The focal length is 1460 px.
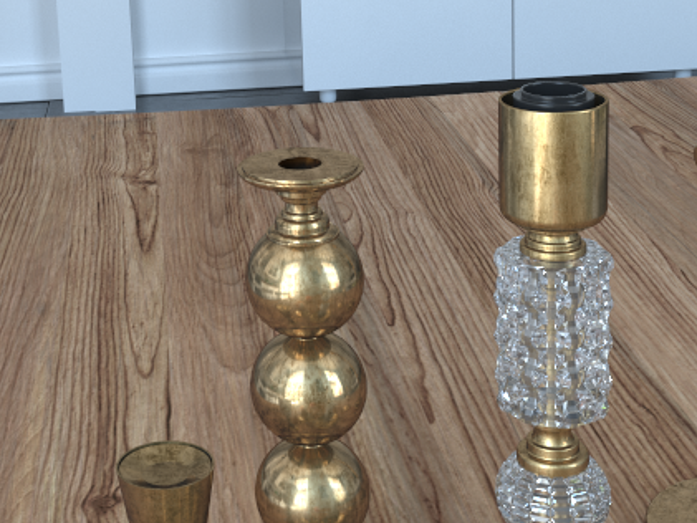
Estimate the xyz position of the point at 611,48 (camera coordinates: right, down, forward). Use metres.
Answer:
(0.75, -0.61, 4.24)

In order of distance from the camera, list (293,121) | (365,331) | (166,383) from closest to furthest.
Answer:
(166,383) < (365,331) < (293,121)

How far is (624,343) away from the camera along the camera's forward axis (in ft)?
3.54

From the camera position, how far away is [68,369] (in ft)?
3.41

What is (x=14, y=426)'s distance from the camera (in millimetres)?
958

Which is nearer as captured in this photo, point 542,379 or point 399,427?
point 542,379

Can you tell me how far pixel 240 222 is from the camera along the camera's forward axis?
4.36 feet

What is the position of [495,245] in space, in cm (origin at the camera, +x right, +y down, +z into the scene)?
(12, -1, 126)

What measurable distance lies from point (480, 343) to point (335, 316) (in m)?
0.43

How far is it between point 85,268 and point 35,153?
14.2 inches

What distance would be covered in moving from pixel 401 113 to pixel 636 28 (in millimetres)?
2720

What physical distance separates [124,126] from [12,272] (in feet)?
1.49

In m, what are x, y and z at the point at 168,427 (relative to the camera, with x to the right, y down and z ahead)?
(-0.12, 0.11, 0.96)

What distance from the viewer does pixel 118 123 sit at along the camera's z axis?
5.42 feet

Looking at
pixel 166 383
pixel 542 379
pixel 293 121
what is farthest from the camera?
pixel 293 121

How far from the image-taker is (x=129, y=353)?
1065mm

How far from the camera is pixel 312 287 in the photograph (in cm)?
65

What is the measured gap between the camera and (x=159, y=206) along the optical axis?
4.51ft

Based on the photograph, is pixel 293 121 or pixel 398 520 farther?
pixel 293 121

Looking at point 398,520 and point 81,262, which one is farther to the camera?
point 81,262

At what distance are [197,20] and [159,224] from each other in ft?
11.1

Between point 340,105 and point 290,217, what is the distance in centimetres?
106

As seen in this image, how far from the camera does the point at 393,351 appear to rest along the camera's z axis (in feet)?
3.51
